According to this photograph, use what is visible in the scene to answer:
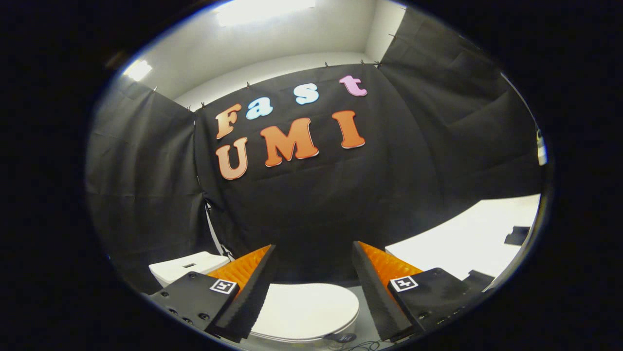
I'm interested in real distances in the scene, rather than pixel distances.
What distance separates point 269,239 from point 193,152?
113.8cm

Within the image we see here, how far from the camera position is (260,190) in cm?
105.3

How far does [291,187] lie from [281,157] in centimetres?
24.2

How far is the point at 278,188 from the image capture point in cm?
102.9

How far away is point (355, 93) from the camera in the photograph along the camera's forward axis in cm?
97.2

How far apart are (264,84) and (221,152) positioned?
0.78 metres

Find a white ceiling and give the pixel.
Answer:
(272, 44)

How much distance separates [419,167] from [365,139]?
0.42 metres

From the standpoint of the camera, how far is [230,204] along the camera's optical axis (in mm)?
1109

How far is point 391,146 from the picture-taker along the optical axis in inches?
36.32

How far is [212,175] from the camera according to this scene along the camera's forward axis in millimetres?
1139

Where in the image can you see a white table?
(467, 239)

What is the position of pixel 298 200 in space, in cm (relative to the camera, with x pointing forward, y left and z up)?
(100.2, 11.6, -16.6)

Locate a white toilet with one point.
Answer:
[304,312]

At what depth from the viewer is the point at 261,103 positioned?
1076mm

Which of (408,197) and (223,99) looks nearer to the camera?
(408,197)

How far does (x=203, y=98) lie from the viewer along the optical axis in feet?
3.86

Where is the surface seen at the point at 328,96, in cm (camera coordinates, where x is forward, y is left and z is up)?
(98.4, -8.8, 67.0)
